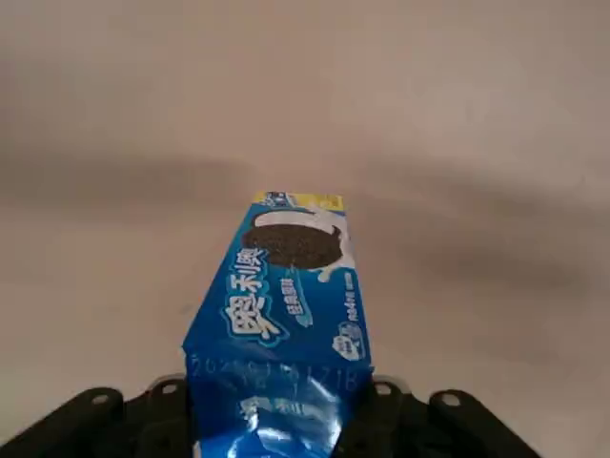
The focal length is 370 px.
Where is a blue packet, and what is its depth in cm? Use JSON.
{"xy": [276, 345], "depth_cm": 11.4}
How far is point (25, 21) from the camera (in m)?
0.332
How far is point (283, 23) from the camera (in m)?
0.341
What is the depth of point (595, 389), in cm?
48.9
